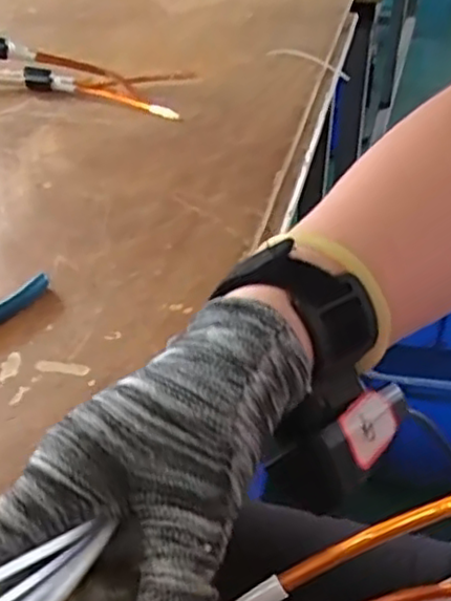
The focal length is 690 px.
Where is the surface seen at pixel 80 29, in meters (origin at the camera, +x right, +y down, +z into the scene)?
(-0.197, -0.361, 0.947)

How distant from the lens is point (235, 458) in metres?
0.228

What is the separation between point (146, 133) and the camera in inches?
26.01

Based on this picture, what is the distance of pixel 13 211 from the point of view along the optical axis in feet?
1.781

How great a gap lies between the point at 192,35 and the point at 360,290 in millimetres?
729

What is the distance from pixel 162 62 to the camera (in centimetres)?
86.9

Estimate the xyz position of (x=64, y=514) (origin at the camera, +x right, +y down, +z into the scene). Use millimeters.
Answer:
(-52, 70, 217)

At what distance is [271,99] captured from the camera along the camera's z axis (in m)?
0.708

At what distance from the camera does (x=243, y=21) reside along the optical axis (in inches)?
37.67

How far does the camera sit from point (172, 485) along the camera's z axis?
0.221 metres

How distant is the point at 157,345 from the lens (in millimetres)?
399

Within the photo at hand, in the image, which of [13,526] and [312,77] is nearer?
[13,526]

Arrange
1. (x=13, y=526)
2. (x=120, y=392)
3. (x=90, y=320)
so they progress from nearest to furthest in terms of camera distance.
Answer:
(x=13, y=526), (x=120, y=392), (x=90, y=320)

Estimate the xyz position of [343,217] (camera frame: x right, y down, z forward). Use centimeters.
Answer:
(4.9, -3.4, 30.2)

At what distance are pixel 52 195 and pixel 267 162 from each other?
0.184 meters

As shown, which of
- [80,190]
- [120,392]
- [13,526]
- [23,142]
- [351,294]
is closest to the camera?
[13,526]

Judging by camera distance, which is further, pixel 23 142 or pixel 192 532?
pixel 23 142

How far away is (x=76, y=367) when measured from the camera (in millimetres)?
389

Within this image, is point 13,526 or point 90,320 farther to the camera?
point 90,320

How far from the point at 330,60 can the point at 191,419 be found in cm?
70.4

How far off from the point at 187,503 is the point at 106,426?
37 mm

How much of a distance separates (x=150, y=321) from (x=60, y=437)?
19.5 centimetres

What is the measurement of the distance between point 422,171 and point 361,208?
1.63 inches
